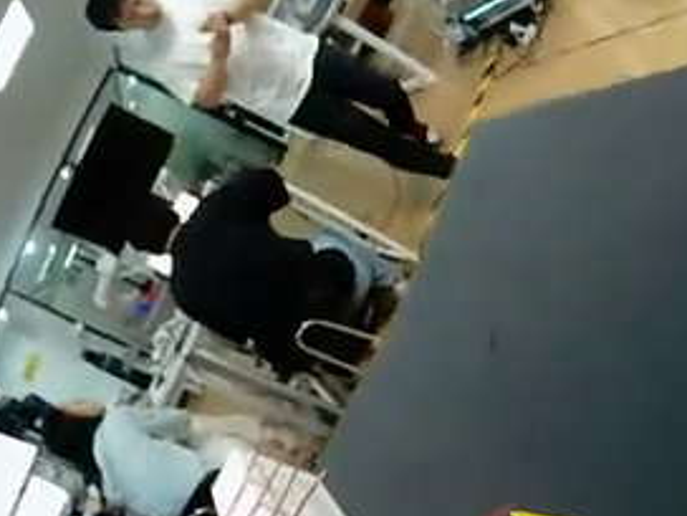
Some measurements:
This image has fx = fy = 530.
distance camera to the spot at (334, 327) (feet) ... 5.0
less depth (the spot at (357, 327) vs the spot at (342, 502)) ... spot at (342, 502)
farther item, the spot at (147, 456) vs the spot at (428, 117) ... spot at (428, 117)
depth reading for the spot at (13, 132) (feet) ... 12.6
depth of the spot at (51, 107) (feet) ... 14.5
